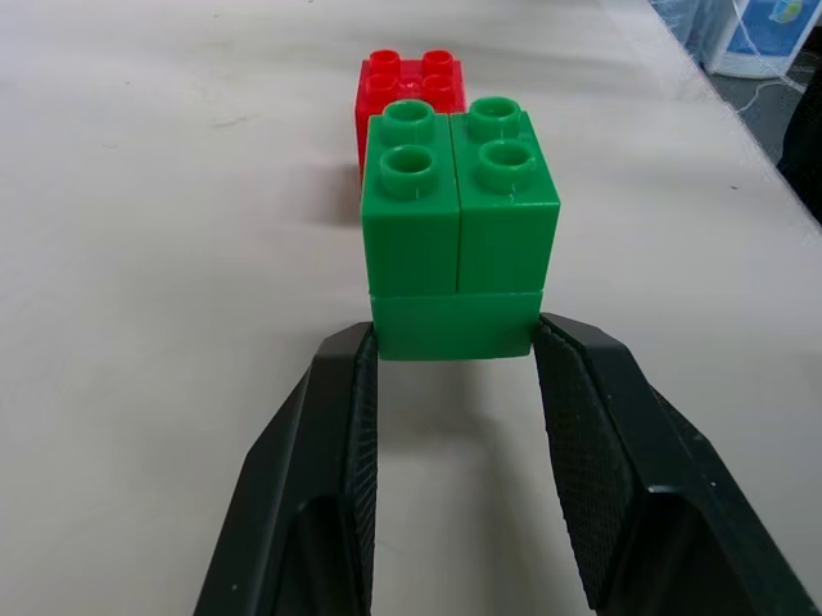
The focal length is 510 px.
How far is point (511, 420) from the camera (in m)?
0.11
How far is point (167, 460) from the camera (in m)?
0.10
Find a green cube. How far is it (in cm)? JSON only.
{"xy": [509, 198], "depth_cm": 8.6}
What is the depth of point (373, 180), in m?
0.09
